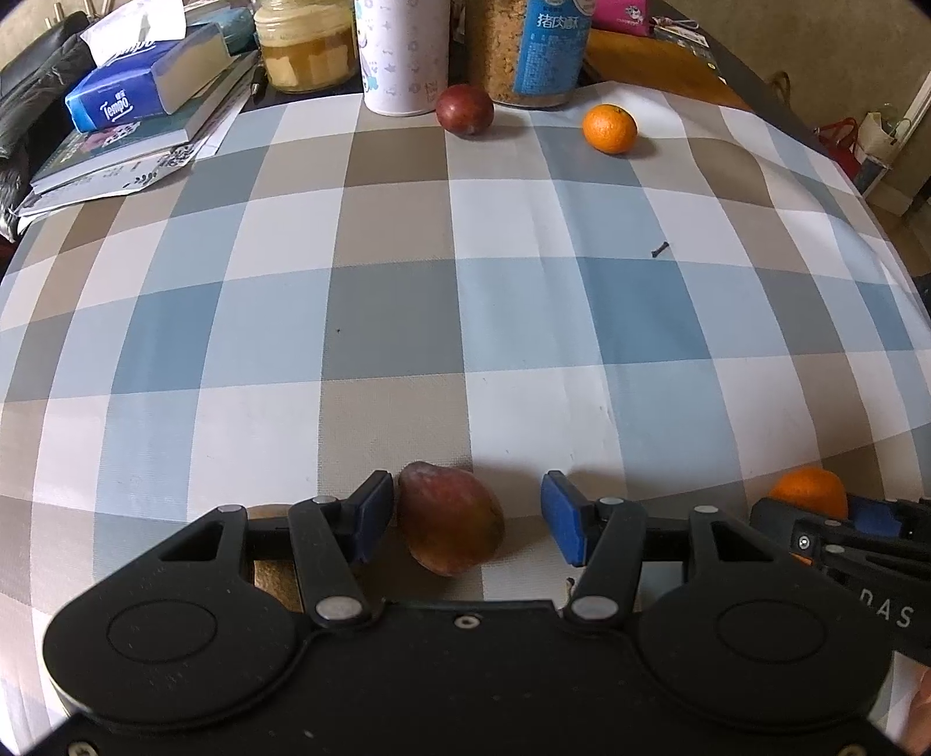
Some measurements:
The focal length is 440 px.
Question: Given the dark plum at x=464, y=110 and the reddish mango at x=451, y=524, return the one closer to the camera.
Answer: The reddish mango is in front.

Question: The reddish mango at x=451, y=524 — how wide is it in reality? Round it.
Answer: I'd estimate 4 cm.

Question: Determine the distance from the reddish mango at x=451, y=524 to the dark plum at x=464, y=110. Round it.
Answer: Straight line: 24 cm.

